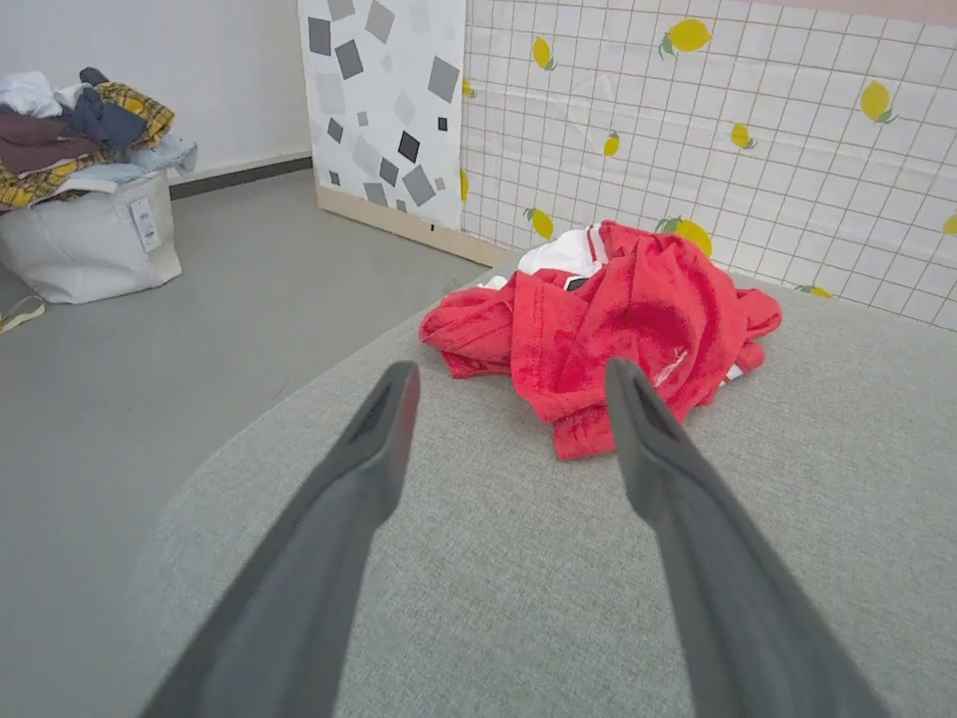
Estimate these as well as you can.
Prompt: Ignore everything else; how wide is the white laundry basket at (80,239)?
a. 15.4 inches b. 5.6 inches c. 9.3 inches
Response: c

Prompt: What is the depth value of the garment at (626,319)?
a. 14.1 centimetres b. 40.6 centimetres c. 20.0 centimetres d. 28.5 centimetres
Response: d

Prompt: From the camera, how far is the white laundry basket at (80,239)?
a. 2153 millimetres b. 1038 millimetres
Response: b

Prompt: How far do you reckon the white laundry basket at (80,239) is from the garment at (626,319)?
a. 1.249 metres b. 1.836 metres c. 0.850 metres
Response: a

